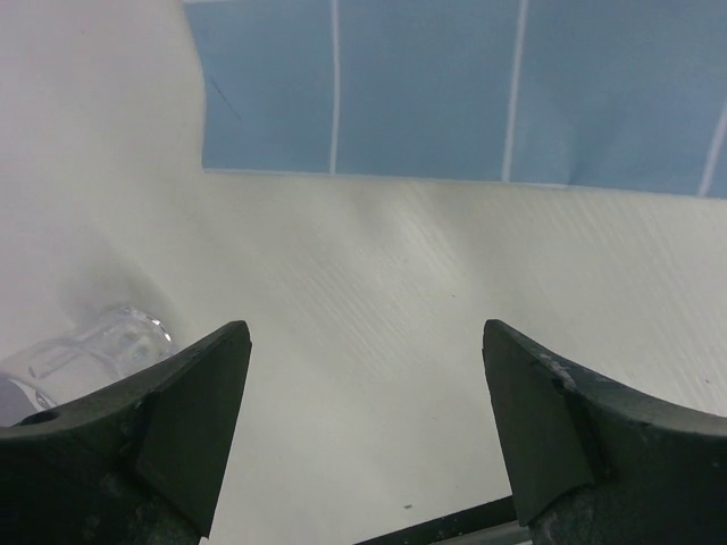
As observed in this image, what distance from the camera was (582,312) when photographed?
22.9 cm

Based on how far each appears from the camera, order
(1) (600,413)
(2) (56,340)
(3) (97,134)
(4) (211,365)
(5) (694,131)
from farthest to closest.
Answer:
(2) (56,340)
(3) (97,134)
(5) (694,131)
(4) (211,365)
(1) (600,413)

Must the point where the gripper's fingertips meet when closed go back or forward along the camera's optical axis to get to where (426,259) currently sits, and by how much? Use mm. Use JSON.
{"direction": "forward", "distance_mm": 88}

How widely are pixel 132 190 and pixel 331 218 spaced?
0.124m

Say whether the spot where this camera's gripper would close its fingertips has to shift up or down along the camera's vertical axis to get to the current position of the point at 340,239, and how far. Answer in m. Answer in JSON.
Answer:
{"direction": "up", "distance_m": 0.037}

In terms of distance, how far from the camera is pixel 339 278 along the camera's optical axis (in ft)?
0.835

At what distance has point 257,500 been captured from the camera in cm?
35.6

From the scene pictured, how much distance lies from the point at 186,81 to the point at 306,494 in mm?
295

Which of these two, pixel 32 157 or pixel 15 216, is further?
pixel 15 216

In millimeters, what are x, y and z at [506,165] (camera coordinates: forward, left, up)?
(207, -64, 50)

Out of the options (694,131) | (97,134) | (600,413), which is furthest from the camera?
(97,134)

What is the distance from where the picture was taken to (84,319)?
31.7 cm

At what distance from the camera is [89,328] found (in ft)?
0.996

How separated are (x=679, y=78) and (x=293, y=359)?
0.246 m

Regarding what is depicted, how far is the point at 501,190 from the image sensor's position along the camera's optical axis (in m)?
0.213

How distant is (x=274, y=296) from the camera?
0.270 metres

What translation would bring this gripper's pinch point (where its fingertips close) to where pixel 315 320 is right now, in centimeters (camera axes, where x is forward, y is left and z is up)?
(12.1, 3.1, -1.1)

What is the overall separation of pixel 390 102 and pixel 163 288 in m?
0.188

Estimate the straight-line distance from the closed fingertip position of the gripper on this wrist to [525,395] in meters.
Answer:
0.059

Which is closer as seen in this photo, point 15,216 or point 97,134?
point 97,134

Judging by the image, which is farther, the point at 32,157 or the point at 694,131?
the point at 32,157

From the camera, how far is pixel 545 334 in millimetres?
239

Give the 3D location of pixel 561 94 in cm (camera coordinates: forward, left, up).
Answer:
(19.0, -8.3, 7.6)

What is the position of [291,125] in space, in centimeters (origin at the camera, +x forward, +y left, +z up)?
(22.4, 4.0, 7.4)

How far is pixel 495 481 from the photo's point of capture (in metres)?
0.290

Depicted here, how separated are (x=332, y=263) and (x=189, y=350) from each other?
0.465 feet

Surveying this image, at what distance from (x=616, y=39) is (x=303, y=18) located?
13.4cm
